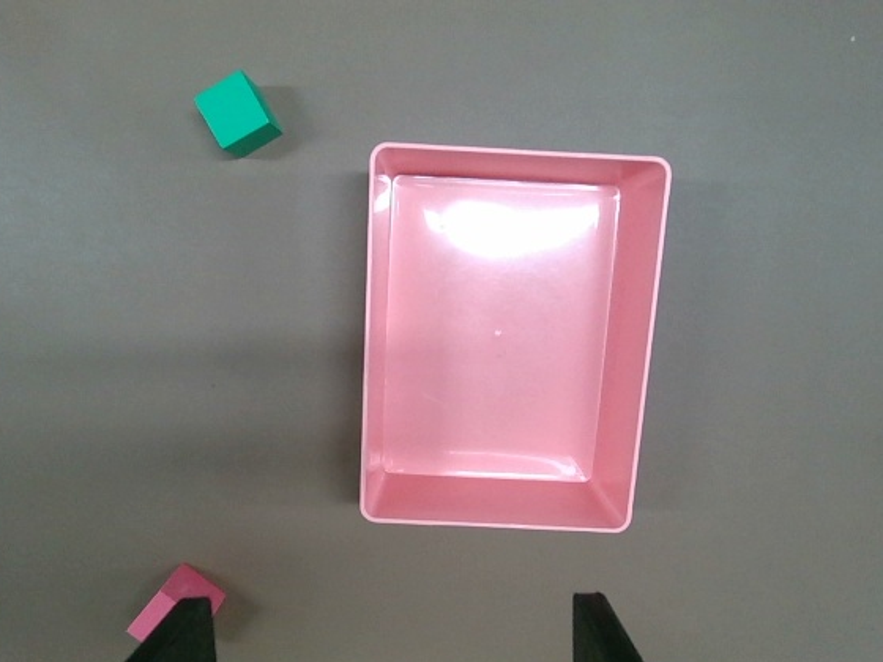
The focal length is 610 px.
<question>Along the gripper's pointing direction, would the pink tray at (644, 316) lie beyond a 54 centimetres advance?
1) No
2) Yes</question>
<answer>1</answer>
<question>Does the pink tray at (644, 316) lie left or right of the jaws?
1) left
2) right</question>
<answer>2</answer>
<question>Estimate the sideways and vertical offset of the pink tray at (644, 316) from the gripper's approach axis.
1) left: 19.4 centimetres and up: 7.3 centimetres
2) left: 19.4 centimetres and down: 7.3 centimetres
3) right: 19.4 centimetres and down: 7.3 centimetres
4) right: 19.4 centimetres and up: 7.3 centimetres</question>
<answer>4</answer>
